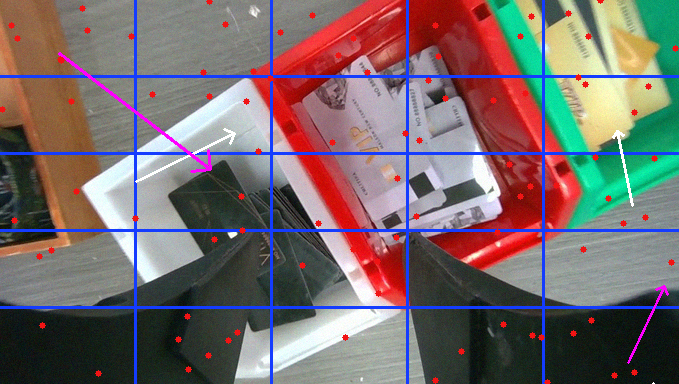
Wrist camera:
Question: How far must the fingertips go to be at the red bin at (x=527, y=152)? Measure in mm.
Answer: approx 123 millimeters

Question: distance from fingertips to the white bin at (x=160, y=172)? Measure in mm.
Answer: 137 millimeters in a straight line.

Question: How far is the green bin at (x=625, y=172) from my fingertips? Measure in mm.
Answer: I estimate 190 millimeters.

